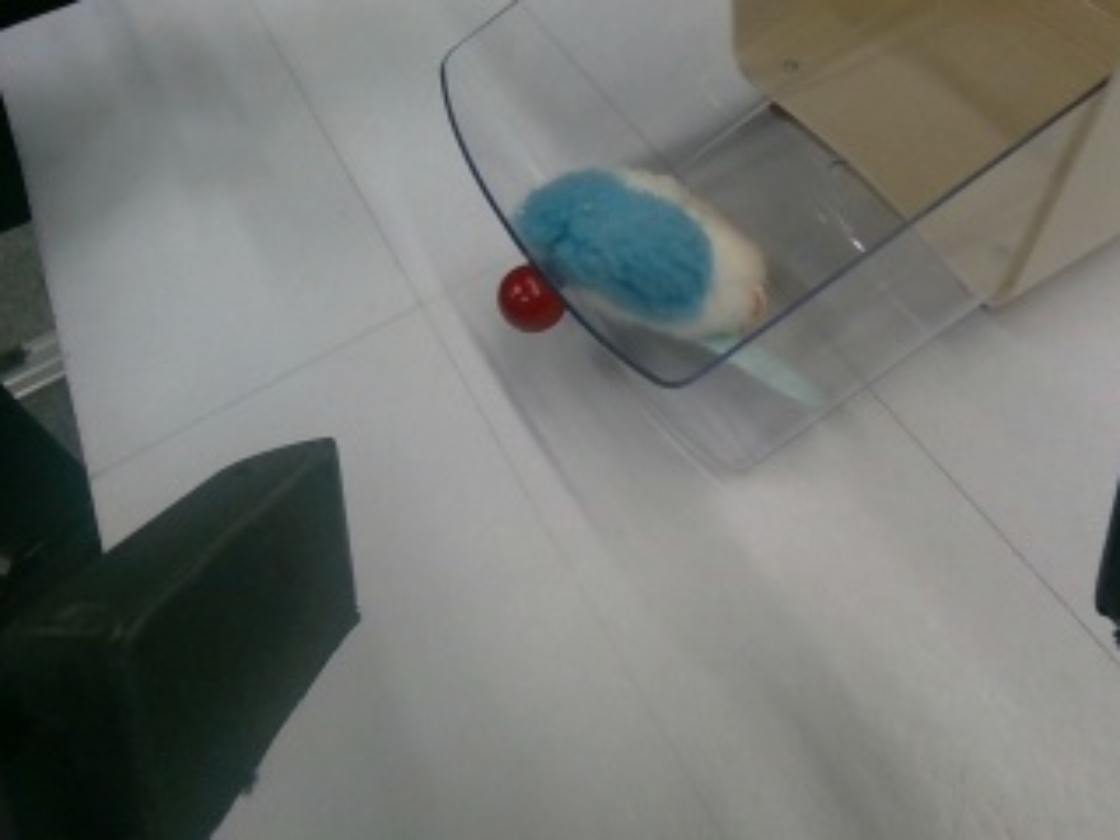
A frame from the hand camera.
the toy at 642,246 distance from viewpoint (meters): 0.170
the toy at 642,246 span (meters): 0.062
